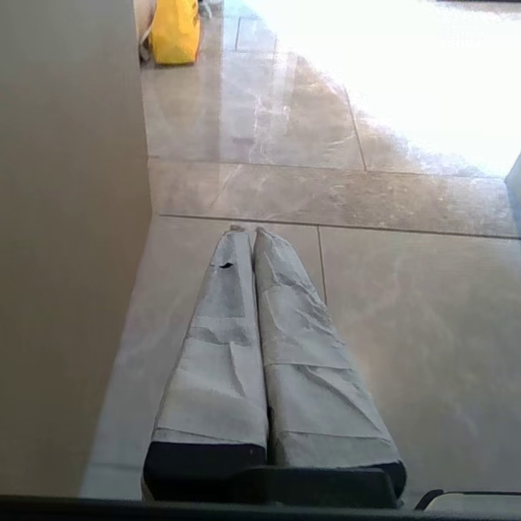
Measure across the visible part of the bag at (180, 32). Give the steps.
Physical size ≈ 18.5 cm
Edge pixels: (150, 32), (200, 32)
Apparent size = 200 − 150 = 50 px
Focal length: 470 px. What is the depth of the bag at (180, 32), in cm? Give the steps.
Depth = focal length × physical size ÷ apparent size = 470 × 18.5 ÷ 50 = 173.9 cm
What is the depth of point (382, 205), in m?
1.202
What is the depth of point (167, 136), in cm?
142.6
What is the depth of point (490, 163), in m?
1.348
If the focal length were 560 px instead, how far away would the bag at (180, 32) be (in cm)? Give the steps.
Depth = focal length × physical size ÷ apparent size = 560 × 18.5 ÷ 50 = 207.2 cm
